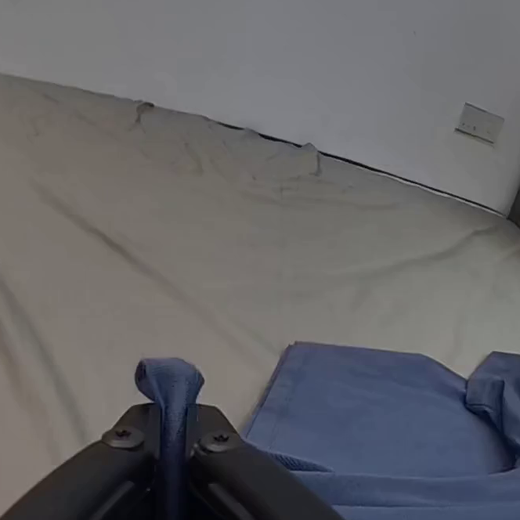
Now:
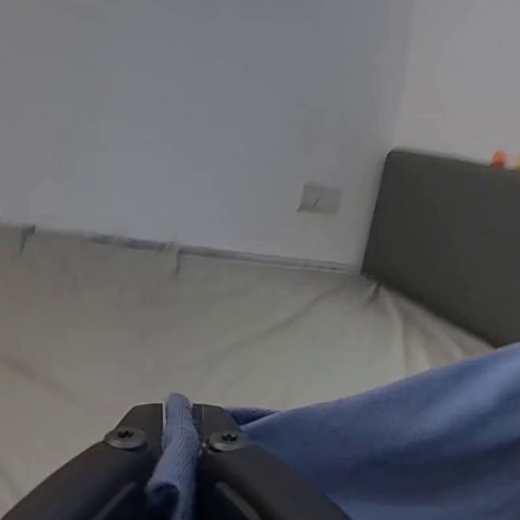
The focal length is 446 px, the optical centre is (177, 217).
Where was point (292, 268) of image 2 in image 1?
[439, 196]
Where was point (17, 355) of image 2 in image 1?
[118, 234]
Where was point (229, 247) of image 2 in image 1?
[371, 160]
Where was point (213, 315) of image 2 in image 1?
[362, 228]
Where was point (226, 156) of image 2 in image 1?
[384, 53]
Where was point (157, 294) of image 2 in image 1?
[295, 193]
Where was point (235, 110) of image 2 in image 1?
[399, 2]
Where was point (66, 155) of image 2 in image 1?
[199, 25]
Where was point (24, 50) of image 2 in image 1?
out of view
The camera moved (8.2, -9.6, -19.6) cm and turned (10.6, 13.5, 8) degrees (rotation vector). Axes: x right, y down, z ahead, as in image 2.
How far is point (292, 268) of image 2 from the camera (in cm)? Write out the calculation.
Match in image 1: (439, 196)
Lens distortion: too large to triangulate
Depth by eye ≈ 156.5 cm
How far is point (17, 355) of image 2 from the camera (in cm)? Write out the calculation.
Match in image 1: (118, 234)
Lens distortion: too large to triangulate
Depth by eye ≈ 72.8 cm
